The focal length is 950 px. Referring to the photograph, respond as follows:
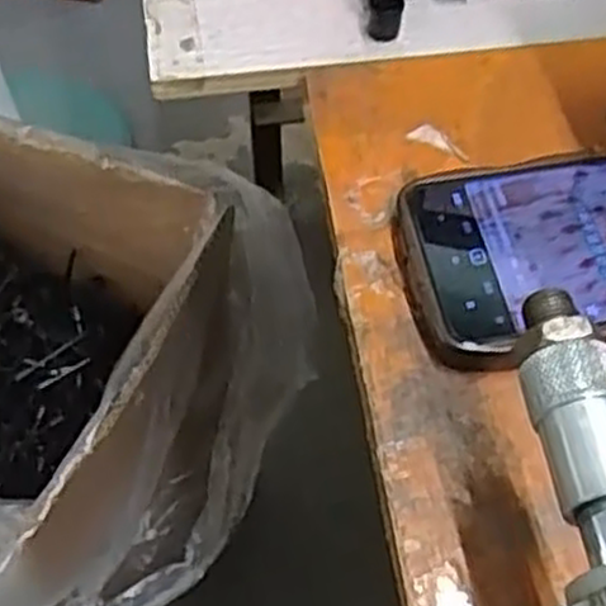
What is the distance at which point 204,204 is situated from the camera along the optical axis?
0.727 metres

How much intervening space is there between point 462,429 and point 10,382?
677 mm

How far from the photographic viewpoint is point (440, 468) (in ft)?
0.982

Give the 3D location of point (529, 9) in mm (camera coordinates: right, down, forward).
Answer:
(98, -127, 429)

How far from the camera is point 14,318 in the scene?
91.8 cm

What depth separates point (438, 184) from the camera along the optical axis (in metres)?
0.354

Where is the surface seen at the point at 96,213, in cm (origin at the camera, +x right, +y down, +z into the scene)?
(-18.2, -7.8, 84.3)

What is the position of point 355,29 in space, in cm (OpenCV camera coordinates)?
(2.2, -11.7, 42.3)

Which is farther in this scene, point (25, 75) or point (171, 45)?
point (25, 75)

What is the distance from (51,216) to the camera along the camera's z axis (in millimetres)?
900

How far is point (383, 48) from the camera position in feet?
1.371

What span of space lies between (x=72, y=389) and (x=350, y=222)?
0.601 meters

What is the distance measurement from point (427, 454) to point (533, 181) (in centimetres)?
11.3

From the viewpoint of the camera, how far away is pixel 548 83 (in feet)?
1.318

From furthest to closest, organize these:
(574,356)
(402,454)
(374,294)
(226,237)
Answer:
(226,237)
(374,294)
(402,454)
(574,356)

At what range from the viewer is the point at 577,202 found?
346 millimetres

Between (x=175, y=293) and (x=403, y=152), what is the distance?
0.999ft

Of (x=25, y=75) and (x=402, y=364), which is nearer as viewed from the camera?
(x=402, y=364)

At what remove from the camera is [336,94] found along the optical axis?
39.7cm

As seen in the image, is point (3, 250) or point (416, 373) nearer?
point (416, 373)

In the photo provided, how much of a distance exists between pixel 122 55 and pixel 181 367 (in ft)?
3.257

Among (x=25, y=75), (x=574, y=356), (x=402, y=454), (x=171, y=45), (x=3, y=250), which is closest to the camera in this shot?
(x=574, y=356)

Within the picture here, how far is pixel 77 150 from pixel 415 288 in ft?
1.573
